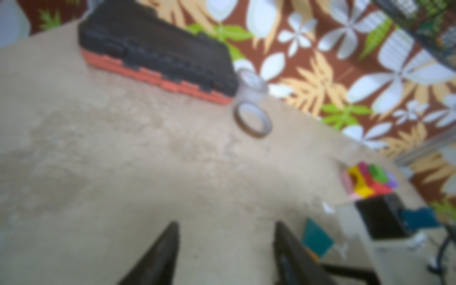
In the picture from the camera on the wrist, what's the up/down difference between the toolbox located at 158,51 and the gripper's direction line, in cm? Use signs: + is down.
-9.2
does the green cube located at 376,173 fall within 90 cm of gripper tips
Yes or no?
Yes
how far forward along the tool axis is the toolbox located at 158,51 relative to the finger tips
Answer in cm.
23.9
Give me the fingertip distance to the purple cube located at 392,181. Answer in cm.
43.1
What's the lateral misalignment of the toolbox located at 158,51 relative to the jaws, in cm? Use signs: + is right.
-11.1
